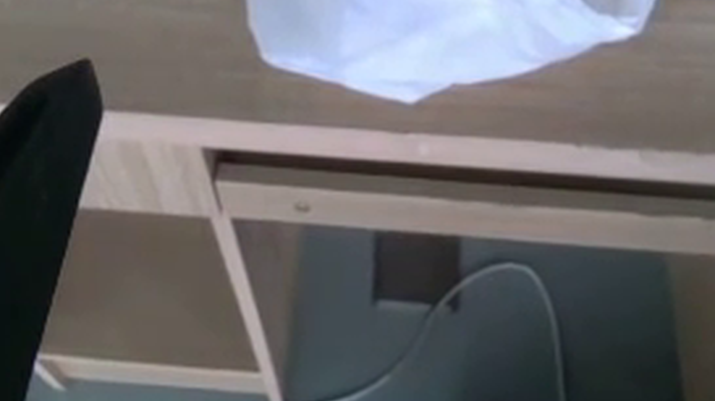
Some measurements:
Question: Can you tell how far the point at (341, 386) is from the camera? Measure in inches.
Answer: 41.9 in

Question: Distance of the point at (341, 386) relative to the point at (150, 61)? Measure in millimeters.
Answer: 690 mm

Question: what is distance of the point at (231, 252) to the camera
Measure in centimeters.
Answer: 64.8 cm

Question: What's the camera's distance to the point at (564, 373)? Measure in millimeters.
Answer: 1074 mm

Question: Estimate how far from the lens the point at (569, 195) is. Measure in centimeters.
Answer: 52.5 cm

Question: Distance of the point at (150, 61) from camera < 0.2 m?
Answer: No

